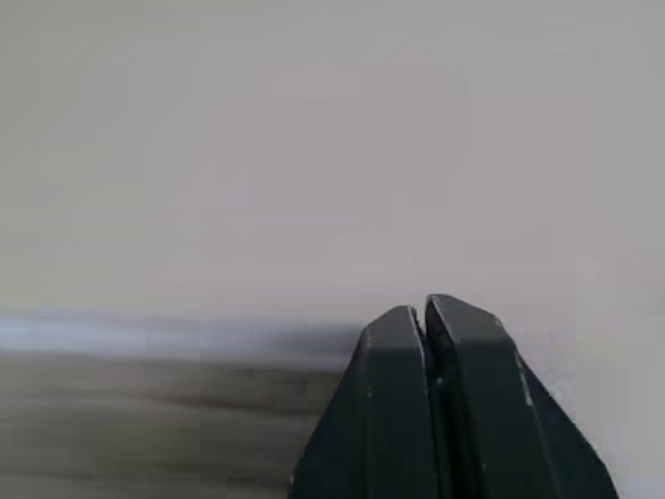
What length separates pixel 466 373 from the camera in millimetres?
70

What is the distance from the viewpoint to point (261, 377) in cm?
9.8

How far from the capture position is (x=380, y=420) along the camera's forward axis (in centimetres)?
6.5

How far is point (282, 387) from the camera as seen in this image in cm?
9.6

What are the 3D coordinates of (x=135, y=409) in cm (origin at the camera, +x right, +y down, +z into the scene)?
(-2.8, 2.3, 9.4)

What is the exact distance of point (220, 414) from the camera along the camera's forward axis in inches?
3.62

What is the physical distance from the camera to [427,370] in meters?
0.075

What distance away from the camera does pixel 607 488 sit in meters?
0.061

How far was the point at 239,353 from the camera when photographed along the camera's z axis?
101 millimetres

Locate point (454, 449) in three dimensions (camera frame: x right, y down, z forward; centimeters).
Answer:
(1.2, 2.0, 6.5)

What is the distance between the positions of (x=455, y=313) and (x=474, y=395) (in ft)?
0.062

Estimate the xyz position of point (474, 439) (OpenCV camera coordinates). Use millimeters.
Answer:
(14, 18, 62)

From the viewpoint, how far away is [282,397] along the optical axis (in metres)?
0.095
